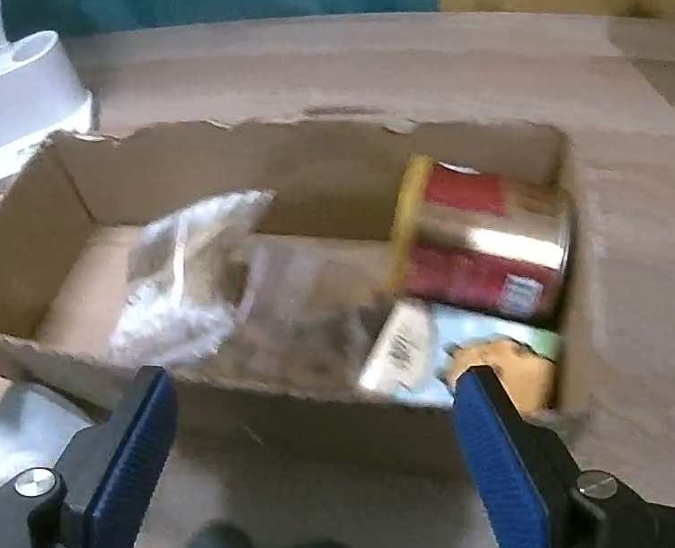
ok so pixel [248, 148] and pixel [399, 385], which one is further away from the camera in this shot
Answer:
pixel [248, 148]
Next: pixel [147, 136] or pixel [273, 361], which is closer to the camera?
Answer:
pixel [273, 361]
Find the depth of pixel [493, 260]. Use centimetres. A rough figure will do.
Answer:
19
Pixel [623, 251] — depth? Use centimetres. A rough figure will do.
Answer:
24
Estimate the true distance between pixel [248, 148] and pixel [623, 251]. Use centimetres. A rough figure will do.
Answer:
18
What's the distance to pixel [188, 259] from the camera position? Use centimetres. A rough figure will do.
Answer:
21
